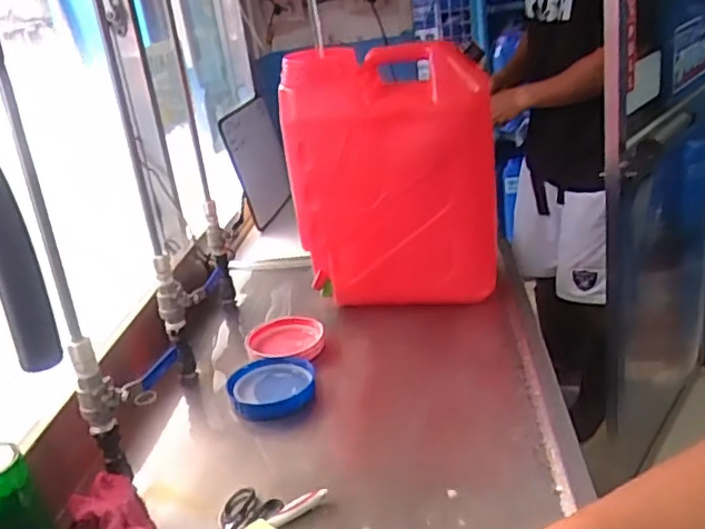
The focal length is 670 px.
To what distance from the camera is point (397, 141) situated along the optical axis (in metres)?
0.970

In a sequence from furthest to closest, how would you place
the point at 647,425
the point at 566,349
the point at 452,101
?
the point at 647,425
the point at 566,349
the point at 452,101

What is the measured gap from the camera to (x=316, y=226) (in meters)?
1.078

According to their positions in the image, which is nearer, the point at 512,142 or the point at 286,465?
the point at 286,465

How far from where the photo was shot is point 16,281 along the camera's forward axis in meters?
0.303

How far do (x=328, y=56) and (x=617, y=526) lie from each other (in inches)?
31.21

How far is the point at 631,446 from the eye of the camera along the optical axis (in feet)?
6.935

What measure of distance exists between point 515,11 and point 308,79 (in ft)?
6.454

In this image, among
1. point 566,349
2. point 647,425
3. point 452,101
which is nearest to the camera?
point 452,101

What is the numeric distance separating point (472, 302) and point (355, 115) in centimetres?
36.7

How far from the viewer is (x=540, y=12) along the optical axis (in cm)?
164.0

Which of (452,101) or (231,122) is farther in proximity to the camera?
(231,122)

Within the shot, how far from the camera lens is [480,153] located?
1019 millimetres

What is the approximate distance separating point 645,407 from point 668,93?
106.1 centimetres

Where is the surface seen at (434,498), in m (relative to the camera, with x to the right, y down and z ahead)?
(0.089, 0.256, 0.732)

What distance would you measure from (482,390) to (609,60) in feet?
2.443

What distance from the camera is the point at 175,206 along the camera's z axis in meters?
1.246

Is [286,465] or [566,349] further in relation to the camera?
[566,349]

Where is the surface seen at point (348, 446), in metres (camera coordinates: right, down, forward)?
(-0.005, 0.226, 0.832)

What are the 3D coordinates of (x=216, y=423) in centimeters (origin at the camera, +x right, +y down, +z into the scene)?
(-20.8, 24.4, 102.4)

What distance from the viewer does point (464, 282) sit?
1.103 metres

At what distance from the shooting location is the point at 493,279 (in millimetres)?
1117

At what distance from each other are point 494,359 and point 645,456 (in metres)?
1.433
